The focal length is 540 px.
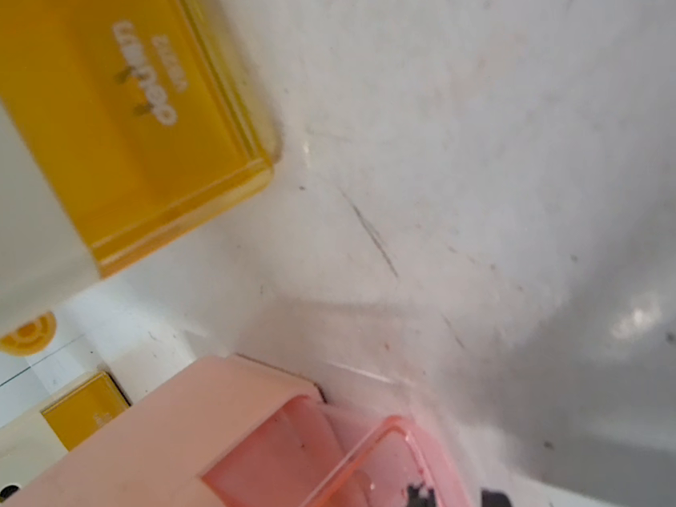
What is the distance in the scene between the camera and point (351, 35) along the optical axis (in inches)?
2.95

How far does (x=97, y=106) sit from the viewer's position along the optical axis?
89mm

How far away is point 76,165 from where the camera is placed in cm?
8.8

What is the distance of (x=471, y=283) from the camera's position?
83 millimetres

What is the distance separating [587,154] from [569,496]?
0.203 ft

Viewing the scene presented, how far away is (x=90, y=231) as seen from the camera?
0.293 ft

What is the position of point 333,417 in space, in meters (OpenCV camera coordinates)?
(0.000, 0.039, 0.146)

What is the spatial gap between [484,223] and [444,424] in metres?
0.050

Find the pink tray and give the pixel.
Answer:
(348,488)

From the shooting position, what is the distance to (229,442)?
0.134m

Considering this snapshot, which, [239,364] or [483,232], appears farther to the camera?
[239,364]

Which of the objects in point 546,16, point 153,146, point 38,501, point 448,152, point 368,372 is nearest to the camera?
point 546,16

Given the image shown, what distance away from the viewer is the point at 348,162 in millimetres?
91

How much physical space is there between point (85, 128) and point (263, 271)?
55 millimetres

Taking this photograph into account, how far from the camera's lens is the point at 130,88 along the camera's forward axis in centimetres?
9.2

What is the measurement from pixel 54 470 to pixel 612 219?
0.492ft

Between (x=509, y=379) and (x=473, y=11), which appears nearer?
(x=473, y=11)

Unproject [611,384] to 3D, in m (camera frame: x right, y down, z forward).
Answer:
(0.039, 0.017, 0.071)
